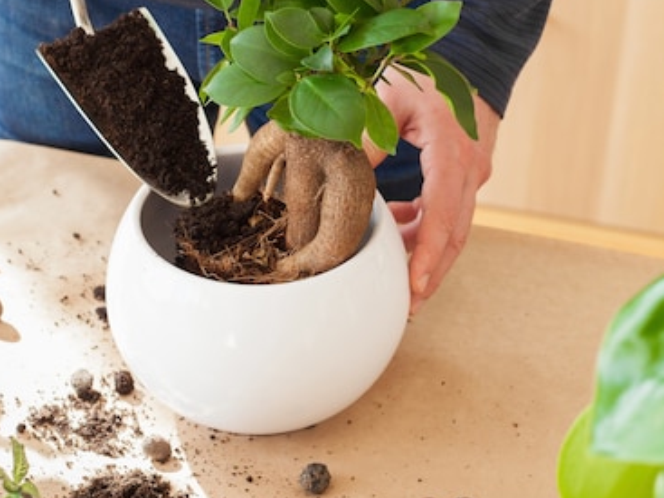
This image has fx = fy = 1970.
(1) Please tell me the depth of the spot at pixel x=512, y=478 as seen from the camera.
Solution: 4.0 feet
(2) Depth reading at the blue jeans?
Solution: 5.3 feet
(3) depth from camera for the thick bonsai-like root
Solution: 4.0 feet
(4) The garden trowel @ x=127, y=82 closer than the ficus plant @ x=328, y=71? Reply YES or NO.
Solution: NO
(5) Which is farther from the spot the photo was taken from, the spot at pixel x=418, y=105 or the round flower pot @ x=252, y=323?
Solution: the spot at pixel x=418, y=105
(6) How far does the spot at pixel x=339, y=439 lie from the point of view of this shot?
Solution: 4.1 feet
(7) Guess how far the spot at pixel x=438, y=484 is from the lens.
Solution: 3.9 feet
